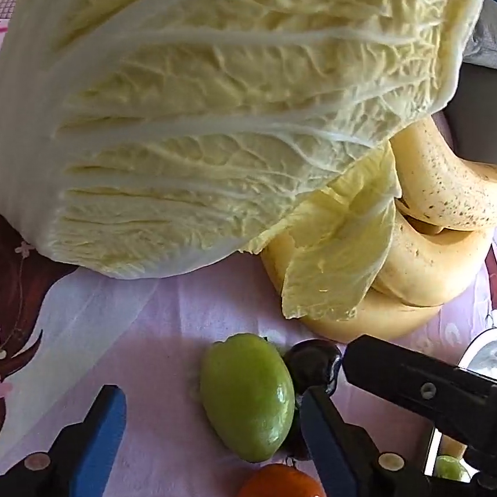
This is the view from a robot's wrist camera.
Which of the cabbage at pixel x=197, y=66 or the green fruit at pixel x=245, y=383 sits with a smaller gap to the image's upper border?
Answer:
the cabbage
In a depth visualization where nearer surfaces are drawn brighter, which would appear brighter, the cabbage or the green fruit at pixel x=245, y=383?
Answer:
the cabbage
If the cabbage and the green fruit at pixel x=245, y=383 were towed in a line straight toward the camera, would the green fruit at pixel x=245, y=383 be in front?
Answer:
no
